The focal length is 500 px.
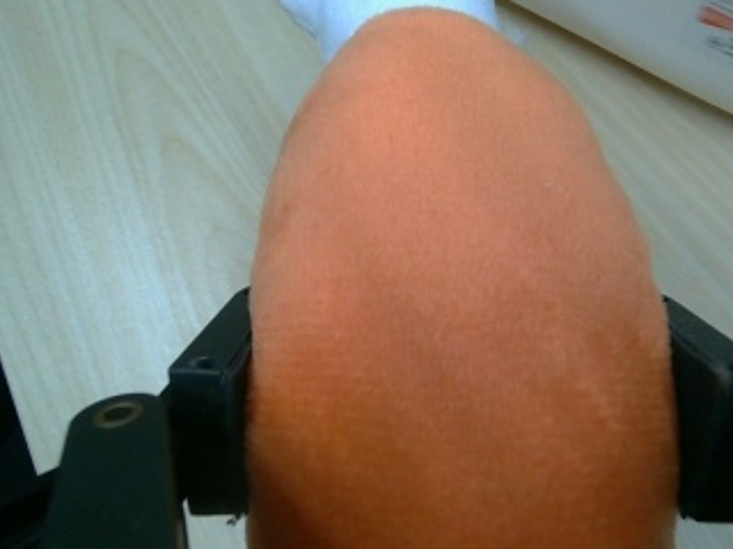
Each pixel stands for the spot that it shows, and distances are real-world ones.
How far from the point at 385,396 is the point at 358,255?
19 millimetres

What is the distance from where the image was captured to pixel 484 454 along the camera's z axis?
0.061 meters

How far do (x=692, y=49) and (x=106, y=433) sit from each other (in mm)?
167

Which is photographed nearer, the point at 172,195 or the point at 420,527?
the point at 420,527

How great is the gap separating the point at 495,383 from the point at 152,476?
4.1cm

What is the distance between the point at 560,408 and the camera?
0.062 metres

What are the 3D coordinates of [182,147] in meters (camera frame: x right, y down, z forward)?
(-0.060, -0.042, 0.167)

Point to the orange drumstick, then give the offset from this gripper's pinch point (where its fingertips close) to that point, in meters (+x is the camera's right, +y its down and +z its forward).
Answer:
(452, 300), offset (-0.005, -0.003, -0.047)

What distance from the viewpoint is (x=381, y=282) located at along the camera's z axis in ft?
0.216

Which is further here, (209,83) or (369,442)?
(209,83)

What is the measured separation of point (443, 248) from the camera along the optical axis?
0.066 metres

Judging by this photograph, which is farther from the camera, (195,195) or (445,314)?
(195,195)

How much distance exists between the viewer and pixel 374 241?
0.068m

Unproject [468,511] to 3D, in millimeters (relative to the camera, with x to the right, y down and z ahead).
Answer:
(13, 29, 60)

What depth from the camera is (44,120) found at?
174 mm

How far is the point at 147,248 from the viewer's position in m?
0.156

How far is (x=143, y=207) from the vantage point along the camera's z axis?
161mm

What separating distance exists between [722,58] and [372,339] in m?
0.138
